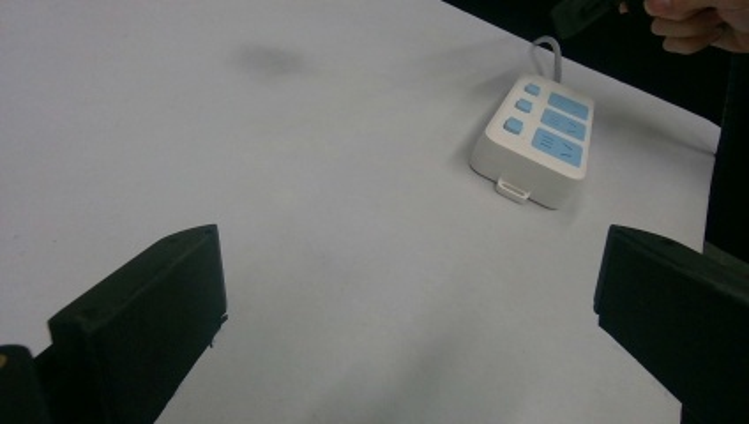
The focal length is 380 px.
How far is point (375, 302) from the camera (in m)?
0.174
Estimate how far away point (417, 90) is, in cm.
34.8
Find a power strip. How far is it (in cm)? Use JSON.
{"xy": [529, 156], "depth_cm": 24.4}
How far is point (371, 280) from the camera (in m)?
0.183
